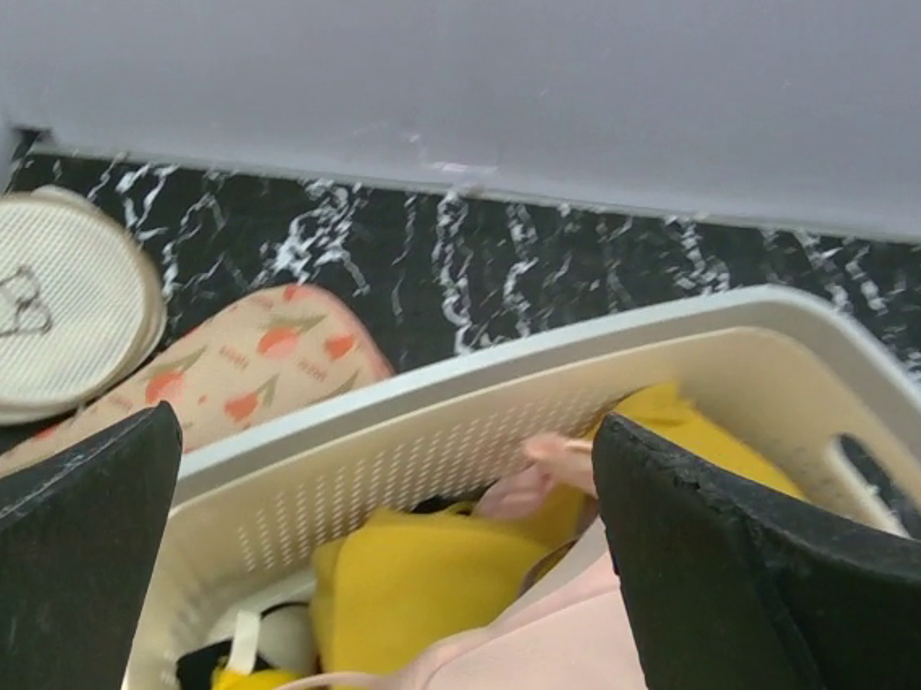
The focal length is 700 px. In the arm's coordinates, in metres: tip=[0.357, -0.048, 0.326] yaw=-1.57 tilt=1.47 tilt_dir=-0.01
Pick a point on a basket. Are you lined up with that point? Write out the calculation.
Basket: at (782, 369)
Going straight down, the gripper lands at: (337, 641)
Offset right in the image ≈ 0.223 m
Offset up in the image ≈ 0.125 m
Image right, in the arm's axes = (cos(yaw), sin(yaw)) = (cos(-1.57), sin(-1.57)) = (0.001, -1.000)
Image up, in the arm's axes = (-sin(yaw), cos(yaw)) = (1.000, 0.001)
Move = offset right * image right + offset up * image up = 0.223 * (0.001, -1.000) + 0.125 * (1.000, 0.001) = (0.125, -0.223) m
Goal = tip + move = (0.357, -0.048) + (0.125, -0.223) = (0.482, -0.271) m
Length of the move = sqrt(0.125^2 + (-0.223)^2) = 0.256 m
Lined up (within 0.02 m)? 0.256 >= 0.02, so no
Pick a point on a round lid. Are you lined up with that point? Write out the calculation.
Round lid: at (29, 281)
Going straight down, the gripper lands at: (337, 641)
Offset right in the image ≈ -0.227 m
Offset up in the image ≈ 0.244 m
Image right, in the arm's axes = (cos(yaw), sin(yaw)) = (cos(-1.57), sin(-1.57)) = (0.001, -1.000)
Image up, in the arm's axes = (-sin(yaw), cos(yaw)) = (1.000, 0.001)
Move = offset right * image right + offset up * image up = -0.227 * (0.001, -1.000) + 0.244 * (1.000, 0.001) = (0.244, 0.227) m
Goal = tip + move = (0.357, -0.048) + (0.244, 0.227) = (0.601, 0.179) m
Length of the move = sqrt(0.244^2 + 0.227^2) = 0.333 m
Lined up (within 0.02 m)? 0.333 >= 0.02, so no
